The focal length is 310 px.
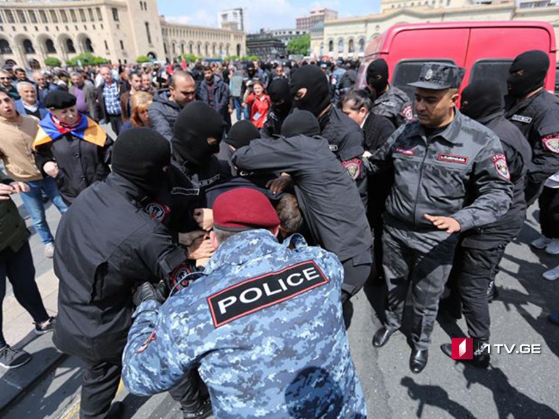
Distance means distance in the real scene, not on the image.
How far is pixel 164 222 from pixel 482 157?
2.02 metres

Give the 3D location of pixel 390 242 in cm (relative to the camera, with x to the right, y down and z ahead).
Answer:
(90, 27, 253)

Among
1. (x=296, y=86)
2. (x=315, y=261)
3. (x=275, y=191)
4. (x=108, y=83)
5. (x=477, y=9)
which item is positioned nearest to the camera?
(x=315, y=261)

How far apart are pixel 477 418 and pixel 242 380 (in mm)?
1990

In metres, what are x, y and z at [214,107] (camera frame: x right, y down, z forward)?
(-1.64, -2.60, 7.97)

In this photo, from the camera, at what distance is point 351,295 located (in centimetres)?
223

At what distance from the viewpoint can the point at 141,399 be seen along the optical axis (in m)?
2.38

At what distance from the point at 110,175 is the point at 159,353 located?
0.97 meters

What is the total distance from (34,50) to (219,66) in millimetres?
77274

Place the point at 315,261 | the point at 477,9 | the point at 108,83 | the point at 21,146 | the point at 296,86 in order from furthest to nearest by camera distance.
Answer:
the point at 477,9 > the point at 108,83 > the point at 21,146 > the point at 296,86 > the point at 315,261

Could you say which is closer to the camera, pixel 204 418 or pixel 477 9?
pixel 204 418

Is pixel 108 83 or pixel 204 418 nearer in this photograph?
pixel 204 418

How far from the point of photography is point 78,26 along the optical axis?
69.0 meters

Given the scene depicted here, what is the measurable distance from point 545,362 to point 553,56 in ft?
12.0

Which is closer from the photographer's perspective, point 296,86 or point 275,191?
point 275,191

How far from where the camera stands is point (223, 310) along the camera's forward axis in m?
1.09

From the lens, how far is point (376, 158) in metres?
2.56

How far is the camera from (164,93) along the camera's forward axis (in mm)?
3876

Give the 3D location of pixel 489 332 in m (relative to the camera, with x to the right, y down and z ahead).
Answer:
(1.86, 1.09, 2.73)

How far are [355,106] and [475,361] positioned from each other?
2.49 meters

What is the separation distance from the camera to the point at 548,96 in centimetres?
284

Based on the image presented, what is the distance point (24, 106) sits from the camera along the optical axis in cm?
579

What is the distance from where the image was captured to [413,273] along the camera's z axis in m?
2.47
